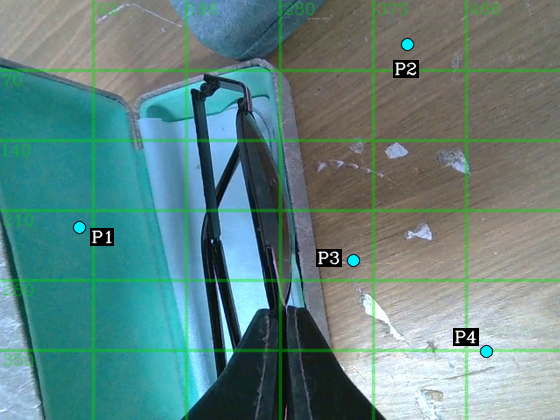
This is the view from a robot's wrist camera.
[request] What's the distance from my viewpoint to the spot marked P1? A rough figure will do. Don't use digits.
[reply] eleven centimetres
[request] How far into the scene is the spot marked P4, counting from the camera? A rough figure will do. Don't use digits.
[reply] twelve centimetres
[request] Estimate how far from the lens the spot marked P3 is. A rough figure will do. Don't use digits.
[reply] fourteen centimetres
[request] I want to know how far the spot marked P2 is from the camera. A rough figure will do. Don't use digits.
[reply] twelve centimetres
